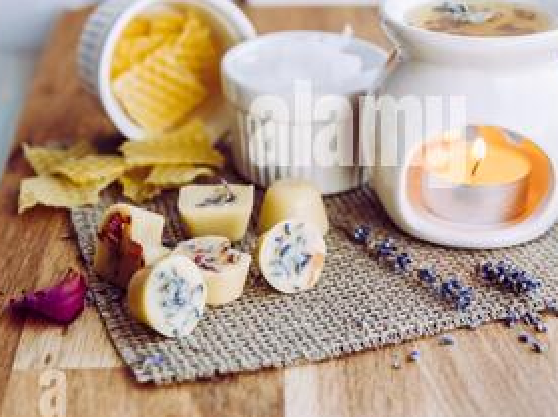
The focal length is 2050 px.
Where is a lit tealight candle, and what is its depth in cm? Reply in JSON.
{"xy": [476, 181], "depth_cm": 74.8}
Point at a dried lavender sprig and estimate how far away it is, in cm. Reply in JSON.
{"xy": [408, 267], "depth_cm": 73.4}
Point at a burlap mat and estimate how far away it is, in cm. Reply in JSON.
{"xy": [362, 297], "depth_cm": 71.6}
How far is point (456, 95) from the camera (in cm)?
72.7
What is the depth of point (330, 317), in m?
0.70
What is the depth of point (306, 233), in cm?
72.4
